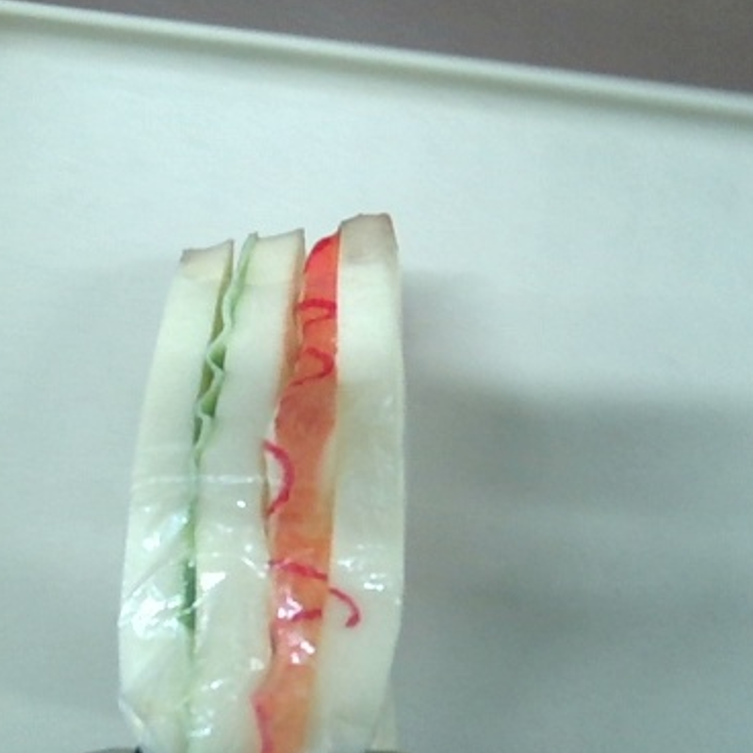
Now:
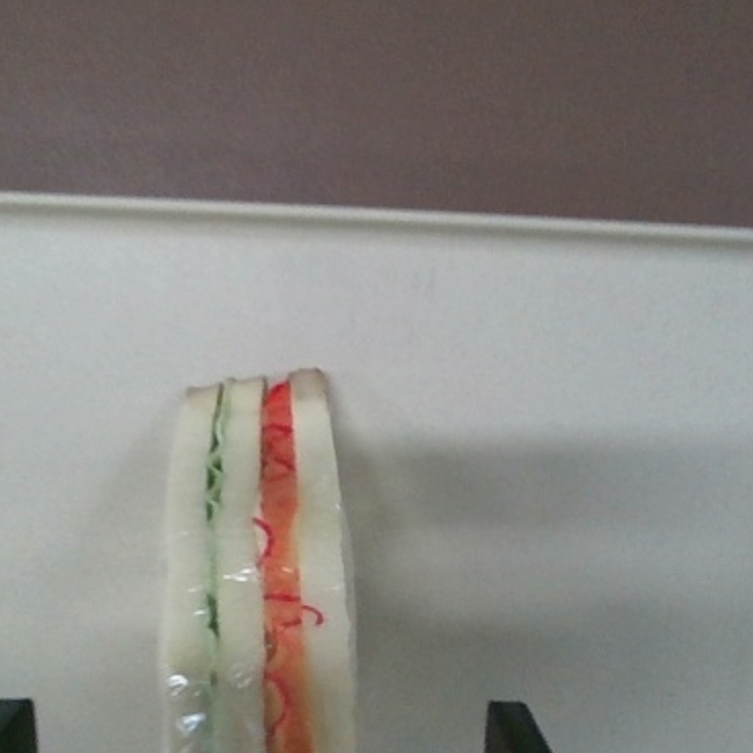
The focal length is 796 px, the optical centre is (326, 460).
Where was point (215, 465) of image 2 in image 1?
moved
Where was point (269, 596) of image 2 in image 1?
moved
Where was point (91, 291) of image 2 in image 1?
[323, 160]
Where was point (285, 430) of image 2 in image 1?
moved
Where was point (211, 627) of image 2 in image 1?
moved
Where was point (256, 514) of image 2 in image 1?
moved
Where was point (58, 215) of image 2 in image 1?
[295, 63]
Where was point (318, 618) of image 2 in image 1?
moved
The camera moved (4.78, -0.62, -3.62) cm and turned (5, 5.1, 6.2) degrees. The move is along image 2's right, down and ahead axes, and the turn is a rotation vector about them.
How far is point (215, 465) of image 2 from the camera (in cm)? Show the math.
Match in image 1: it moved, so can't triangulate
Depth ~ 23.2 cm
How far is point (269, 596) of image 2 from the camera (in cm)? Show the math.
Match in image 1: it moved, so can't triangulate
Depth ~ 20.1 cm
